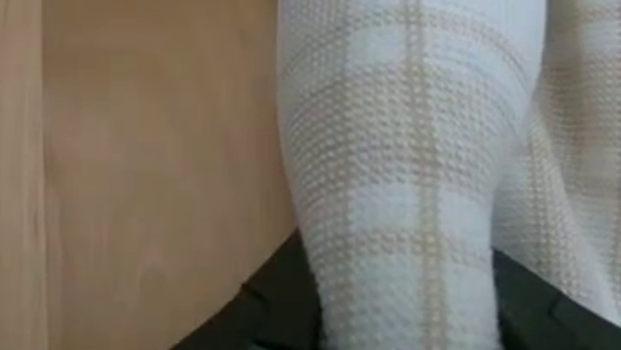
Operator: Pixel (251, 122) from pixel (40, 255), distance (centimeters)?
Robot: It comes to 4.5cm.
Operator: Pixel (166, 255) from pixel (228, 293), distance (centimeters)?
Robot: It comes to 1.3cm.
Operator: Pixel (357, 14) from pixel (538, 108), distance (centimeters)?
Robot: It comes to 5.7cm.
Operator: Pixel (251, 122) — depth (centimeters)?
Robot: 11.3cm or so.
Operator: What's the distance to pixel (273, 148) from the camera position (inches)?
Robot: About 4.5in from the camera.
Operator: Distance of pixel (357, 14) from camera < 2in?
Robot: No
